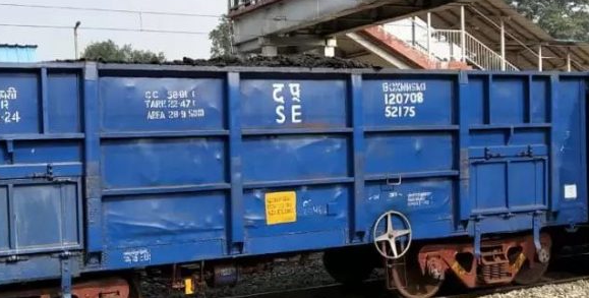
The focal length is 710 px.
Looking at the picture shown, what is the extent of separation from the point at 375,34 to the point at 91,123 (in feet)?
57.3

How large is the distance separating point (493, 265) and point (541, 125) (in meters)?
2.06

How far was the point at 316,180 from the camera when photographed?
8387 millimetres

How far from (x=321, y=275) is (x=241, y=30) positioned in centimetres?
1649

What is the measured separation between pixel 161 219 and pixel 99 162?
0.93 metres

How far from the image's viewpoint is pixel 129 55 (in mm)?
67362

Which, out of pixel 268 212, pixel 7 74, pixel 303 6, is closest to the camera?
pixel 7 74

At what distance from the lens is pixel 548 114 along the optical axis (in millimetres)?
10204

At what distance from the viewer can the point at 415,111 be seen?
9114 millimetres

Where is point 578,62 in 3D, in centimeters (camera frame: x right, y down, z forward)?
(1266, -385, 3270)

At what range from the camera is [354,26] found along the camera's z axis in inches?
904

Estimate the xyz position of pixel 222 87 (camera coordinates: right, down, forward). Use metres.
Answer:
(-0.81, -0.68, 7.88)

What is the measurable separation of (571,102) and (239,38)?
57.5ft

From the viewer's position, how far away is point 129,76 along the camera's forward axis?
745 centimetres

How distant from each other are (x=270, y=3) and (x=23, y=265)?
1869 centimetres

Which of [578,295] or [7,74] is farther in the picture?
[578,295]

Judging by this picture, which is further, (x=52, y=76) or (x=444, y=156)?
(x=444, y=156)

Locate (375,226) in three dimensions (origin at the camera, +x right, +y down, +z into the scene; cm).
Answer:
(99, 95, 874)

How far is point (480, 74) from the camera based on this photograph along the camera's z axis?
9538 mm

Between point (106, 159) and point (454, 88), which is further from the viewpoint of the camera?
point (454, 88)

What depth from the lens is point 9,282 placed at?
6.83 m

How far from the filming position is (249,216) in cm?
802

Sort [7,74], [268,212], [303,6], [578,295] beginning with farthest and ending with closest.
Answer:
[303,6] > [578,295] > [268,212] > [7,74]
